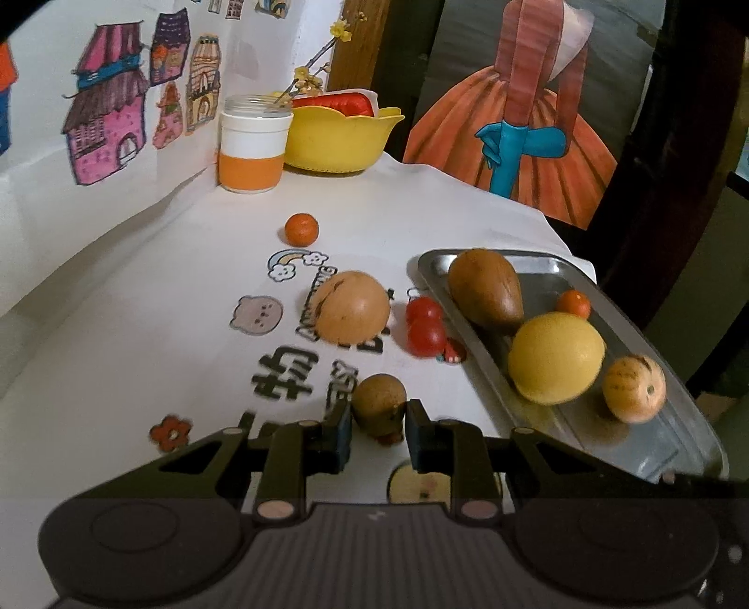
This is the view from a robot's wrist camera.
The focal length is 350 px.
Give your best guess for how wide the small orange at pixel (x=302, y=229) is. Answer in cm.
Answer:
Roughly 3.1 centimetres
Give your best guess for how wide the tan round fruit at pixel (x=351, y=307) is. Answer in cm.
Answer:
Roughly 4.9 centimetres
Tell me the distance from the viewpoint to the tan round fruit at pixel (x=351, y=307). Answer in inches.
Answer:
Roughly 7.7 inches
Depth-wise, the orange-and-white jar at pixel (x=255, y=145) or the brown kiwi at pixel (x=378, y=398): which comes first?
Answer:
The brown kiwi
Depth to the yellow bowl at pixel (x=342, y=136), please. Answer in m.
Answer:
Roughly 0.388 metres
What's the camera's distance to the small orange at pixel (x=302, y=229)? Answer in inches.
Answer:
Roughly 11.0 inches
